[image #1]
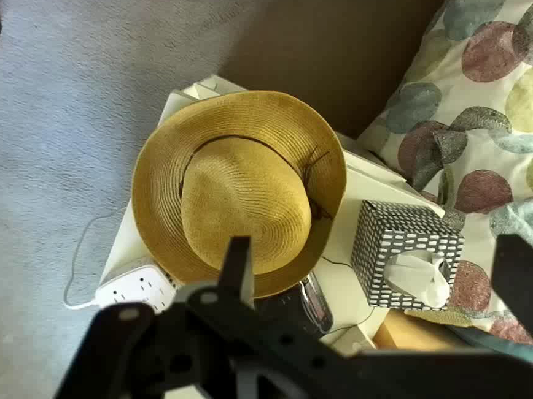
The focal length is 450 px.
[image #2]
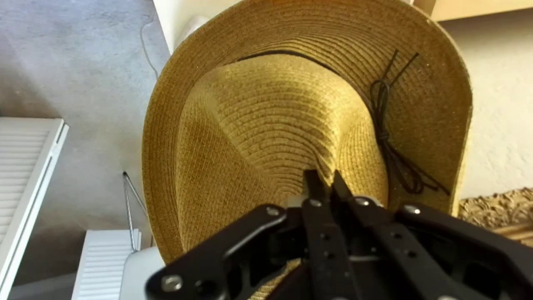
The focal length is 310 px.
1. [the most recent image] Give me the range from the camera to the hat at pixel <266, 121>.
About 163mm
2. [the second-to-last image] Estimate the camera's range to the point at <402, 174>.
About 1037mm
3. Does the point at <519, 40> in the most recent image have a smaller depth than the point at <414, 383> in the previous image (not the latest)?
No
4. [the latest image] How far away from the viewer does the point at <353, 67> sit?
About 184mm
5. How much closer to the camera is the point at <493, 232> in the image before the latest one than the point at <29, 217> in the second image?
289mm
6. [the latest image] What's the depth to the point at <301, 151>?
About 159mm
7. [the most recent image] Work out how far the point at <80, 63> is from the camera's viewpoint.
About 1257mm
